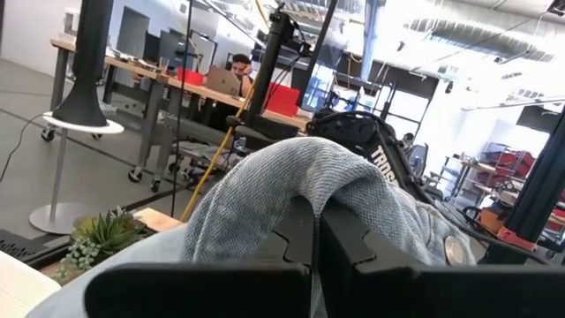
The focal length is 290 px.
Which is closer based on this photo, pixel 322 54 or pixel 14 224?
pixel 322 54

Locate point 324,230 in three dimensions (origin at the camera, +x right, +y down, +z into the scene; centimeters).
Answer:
(1.1, 1.9, 8.1)

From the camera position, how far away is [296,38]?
982 millimetres

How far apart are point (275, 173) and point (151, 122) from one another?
2.937 metres

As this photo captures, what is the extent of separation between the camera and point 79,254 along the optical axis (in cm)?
49.3

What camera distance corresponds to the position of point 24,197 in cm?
189.9

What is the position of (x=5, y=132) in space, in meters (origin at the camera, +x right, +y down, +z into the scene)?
(-2.673, -0.285, 2.710)

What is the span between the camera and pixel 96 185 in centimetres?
235.5

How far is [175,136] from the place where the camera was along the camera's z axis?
2.669m

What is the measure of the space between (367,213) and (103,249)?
558 millimetres

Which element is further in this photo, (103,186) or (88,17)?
(103,186)

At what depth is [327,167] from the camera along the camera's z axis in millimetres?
98

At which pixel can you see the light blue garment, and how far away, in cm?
[299,177], 10.2 cm

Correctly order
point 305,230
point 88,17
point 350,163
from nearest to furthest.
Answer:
point 305,230, point 350,163, point 88,17

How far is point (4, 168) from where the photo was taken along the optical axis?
2.140 metres

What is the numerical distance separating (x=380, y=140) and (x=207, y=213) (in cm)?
32.2

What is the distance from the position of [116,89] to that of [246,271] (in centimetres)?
398.8

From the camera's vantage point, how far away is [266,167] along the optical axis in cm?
10.5
